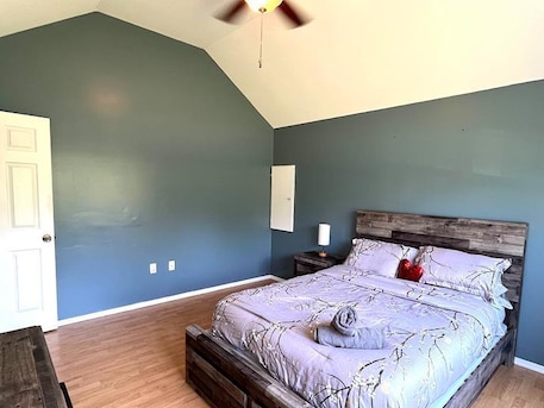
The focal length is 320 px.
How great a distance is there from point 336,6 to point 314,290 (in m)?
2.38

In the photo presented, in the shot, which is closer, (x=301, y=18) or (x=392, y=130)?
(x=301, y=18)

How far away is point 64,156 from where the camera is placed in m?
3.27

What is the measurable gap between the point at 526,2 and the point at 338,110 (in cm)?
201

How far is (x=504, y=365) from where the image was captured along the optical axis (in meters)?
2.59

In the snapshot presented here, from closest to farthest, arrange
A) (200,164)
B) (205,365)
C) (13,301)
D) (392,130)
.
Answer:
(205,365), (13,301), (392,130), (200,164)

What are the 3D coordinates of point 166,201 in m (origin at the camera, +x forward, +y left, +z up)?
(3.95, 1.28, 0.02)

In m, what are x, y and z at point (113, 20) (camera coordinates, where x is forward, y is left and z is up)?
(3.49, 1.64, 1.90)

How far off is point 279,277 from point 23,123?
11.7 feet

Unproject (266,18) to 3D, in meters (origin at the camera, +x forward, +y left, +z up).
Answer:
(3.19, 0.05, 1.79)

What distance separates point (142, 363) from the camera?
258 centimetres

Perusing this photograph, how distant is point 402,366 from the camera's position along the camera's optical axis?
1.45 meters

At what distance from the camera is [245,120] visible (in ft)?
15.2

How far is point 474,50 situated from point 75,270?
4.21 metres

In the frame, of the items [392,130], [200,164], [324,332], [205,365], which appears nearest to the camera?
[324,332]

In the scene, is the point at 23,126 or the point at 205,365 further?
the point at 23,126

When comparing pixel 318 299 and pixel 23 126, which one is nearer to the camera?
pixel 318 299

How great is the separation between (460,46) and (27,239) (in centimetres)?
409

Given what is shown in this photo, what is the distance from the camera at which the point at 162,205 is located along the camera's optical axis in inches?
154

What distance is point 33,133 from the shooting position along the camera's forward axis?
2981 mm

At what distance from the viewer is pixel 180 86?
400 centimetres

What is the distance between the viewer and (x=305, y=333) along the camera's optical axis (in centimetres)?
178

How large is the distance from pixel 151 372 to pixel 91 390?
0.40 m
